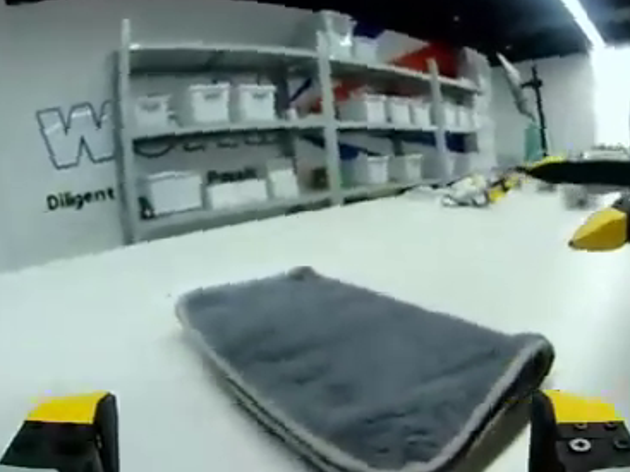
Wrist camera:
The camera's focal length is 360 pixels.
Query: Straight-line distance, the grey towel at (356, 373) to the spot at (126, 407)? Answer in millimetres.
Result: 176
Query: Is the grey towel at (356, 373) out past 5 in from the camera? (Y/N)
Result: Y
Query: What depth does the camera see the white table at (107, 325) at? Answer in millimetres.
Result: 387
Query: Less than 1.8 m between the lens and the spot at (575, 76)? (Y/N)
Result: N
